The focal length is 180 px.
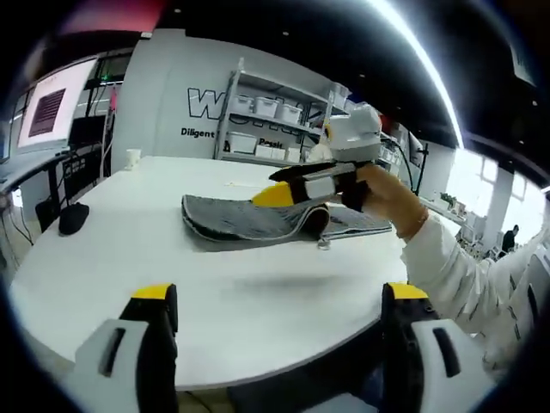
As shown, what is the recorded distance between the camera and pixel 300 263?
0.279 m

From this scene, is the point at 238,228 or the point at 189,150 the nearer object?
the point at 238,228

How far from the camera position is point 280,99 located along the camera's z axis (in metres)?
2.766

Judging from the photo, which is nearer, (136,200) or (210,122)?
(136,200)

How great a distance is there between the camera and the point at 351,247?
0.364 metres

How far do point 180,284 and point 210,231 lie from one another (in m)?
0.112

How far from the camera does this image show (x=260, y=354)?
12.3cm

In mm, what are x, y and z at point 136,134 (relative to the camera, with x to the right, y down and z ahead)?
(-2052, -1036, 1858)

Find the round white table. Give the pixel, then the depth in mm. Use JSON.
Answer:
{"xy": [215, 292], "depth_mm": 184}

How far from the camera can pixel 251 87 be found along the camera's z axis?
7.990 feet

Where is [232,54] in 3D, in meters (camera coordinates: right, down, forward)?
(-0.743, -2.445, 2.087)

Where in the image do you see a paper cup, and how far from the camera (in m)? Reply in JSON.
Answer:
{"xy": [131, 159], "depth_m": 0.525}

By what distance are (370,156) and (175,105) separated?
285.2cm

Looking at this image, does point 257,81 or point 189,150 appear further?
point 189,150

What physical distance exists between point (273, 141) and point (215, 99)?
4.107 feet

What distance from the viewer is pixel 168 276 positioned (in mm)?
183

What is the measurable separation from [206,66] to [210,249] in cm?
299.4

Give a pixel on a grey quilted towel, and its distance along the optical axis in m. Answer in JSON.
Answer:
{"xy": [245, 219], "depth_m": 0.349}

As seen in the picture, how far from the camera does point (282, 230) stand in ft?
1.142

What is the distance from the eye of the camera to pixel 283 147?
3.169 metres
